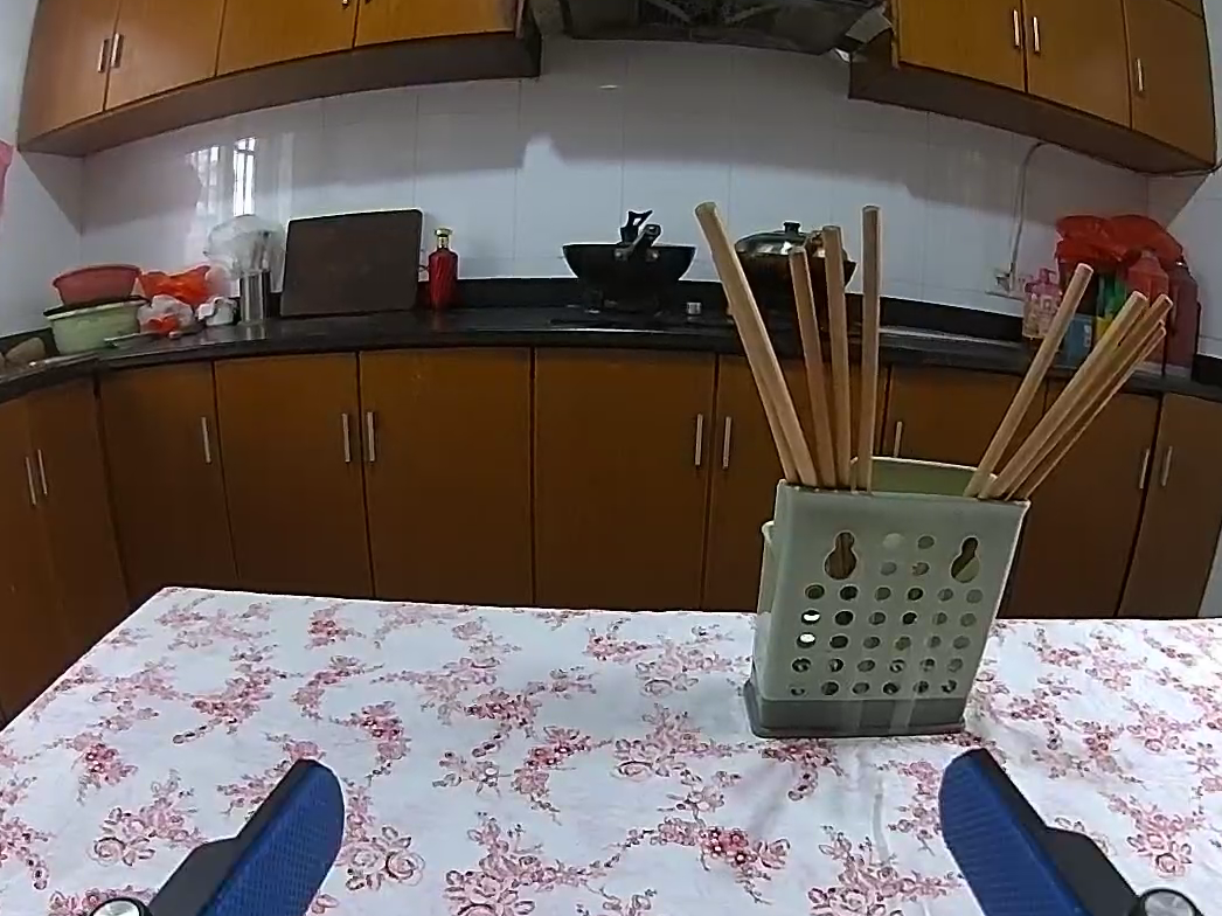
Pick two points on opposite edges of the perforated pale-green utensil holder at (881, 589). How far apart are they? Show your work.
Actual size ≈ 15.3 cm
Edge pixels: (868, 735), (902, 459)
Size in the image = sqrt((902 - 868)^2 + (735 - 459)^2) = 278 px
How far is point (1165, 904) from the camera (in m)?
0.06
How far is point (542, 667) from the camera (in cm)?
42.6
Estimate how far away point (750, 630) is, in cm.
48.8
